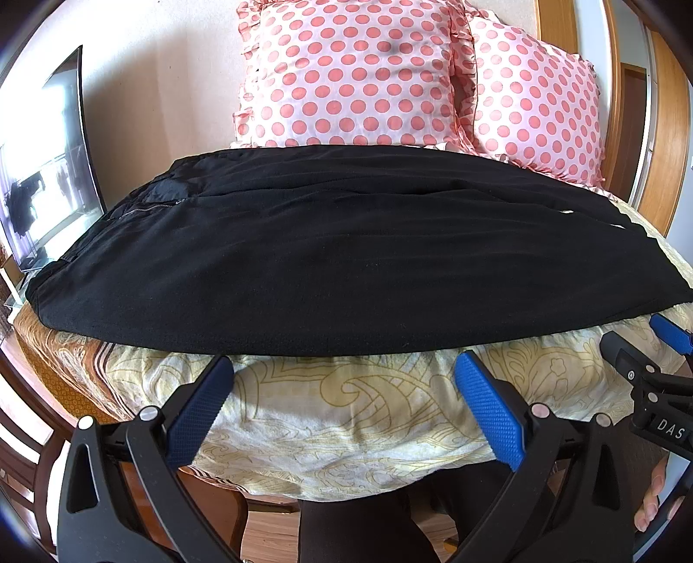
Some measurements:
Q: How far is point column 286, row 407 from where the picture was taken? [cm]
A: 9.9 cm.
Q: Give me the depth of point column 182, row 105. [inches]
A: 19.3 in.
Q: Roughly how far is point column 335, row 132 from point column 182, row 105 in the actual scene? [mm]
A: 466 mm.
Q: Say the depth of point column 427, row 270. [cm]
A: 14.4 cm.
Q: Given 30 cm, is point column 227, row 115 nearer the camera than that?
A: No.
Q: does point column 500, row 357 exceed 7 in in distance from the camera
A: No.
